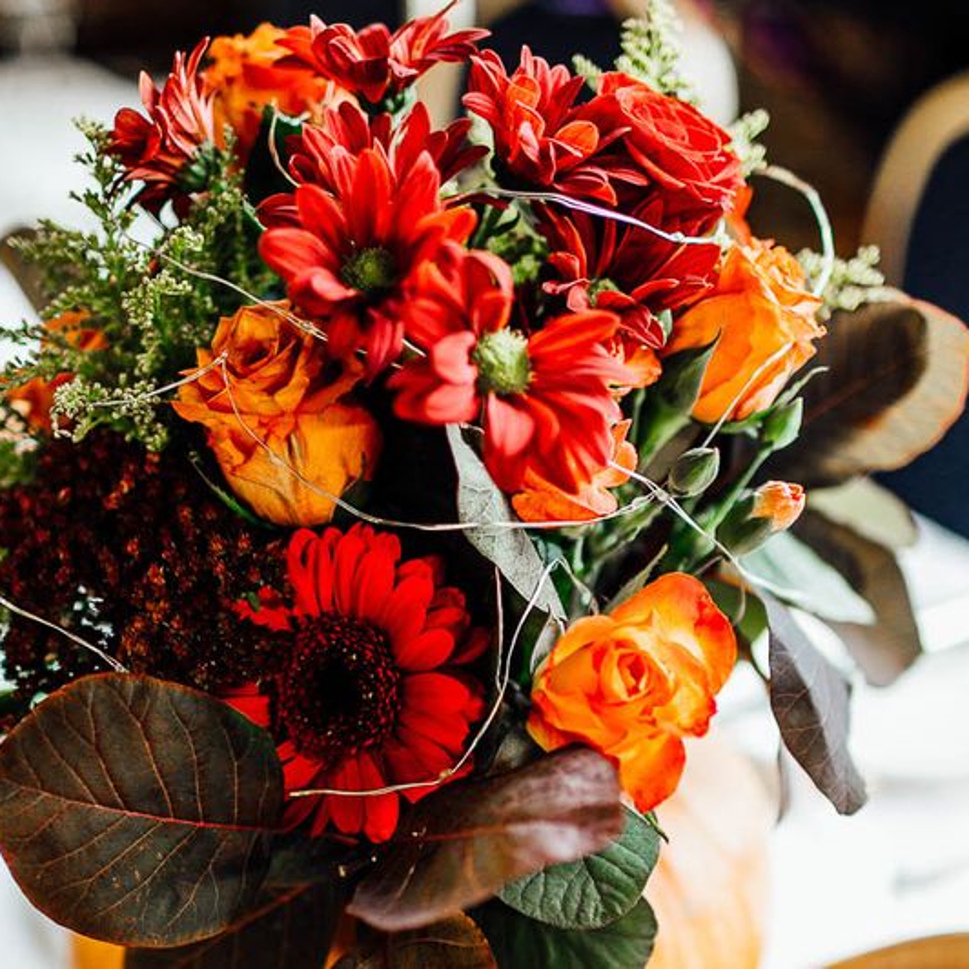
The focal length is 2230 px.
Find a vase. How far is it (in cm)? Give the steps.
Pixel: (683, 871)
Edge pixels: (71, 964), (765, 849)
Size in pixels = √((765 - 71)² + (964 - 849)²) = 703 px
Real size ≈ 20.2 cm
Depth = focal length × real size / size in pixels = 2230 × 20.2 / 703 = 64.1 cm
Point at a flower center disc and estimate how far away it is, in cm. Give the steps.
Pixel: (339, 689)
Edge pixels: (326, 762), (350, 620)
Size in pixels = √((350 - 326)² + (762 - 620)²) = 144 px
Real size ≈ 3.7 cm
Depth = focal length × real size / size in pixels = 2230 × 3.7 / 144 = 57.3 cm
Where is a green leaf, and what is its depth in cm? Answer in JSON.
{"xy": [135, 807], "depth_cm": 56.2}
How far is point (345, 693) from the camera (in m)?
0.568
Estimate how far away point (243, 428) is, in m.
0.552
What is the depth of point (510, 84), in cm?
55.9
